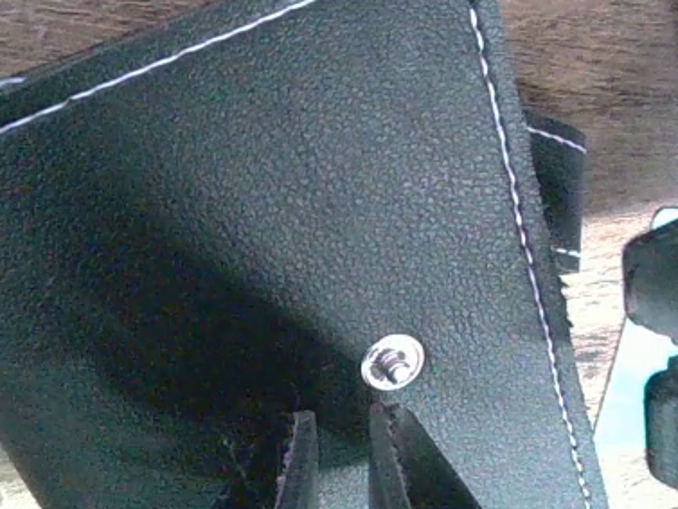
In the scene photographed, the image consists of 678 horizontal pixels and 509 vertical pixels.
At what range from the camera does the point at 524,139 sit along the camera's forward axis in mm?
85

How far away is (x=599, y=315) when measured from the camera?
13.9cm

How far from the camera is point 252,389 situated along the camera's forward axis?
90 millimetres

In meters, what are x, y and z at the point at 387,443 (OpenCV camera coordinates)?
(0.006, 0.022, 0.083)

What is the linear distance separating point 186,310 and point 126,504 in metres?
0.029

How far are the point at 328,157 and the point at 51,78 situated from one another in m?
0.030

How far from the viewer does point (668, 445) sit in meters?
0.084

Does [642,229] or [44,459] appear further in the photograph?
[642,229]

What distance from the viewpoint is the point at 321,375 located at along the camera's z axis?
92 mm

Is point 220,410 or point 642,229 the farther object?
point 642,229

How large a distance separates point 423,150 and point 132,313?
1.51 inches

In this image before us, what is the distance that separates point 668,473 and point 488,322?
0.028m

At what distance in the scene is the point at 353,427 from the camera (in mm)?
97

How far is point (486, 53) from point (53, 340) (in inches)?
2.31

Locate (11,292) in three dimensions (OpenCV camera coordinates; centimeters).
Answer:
(-3.5, 0.4, 7.6)

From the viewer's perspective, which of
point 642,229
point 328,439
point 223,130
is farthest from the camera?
point 642,229

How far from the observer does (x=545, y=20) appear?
11.2 cm

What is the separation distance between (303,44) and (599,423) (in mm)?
113

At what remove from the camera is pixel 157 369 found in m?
0.085

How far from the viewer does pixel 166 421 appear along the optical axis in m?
0.088

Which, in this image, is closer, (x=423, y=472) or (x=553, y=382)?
(x=423, y=472)

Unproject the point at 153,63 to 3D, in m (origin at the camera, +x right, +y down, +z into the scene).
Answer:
(-0.019, -0.019, 0.070)

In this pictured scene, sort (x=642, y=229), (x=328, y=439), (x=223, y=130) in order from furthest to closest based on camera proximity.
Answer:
(x=642, y=229) > (x=328, y=439) > (x=223, y=130)
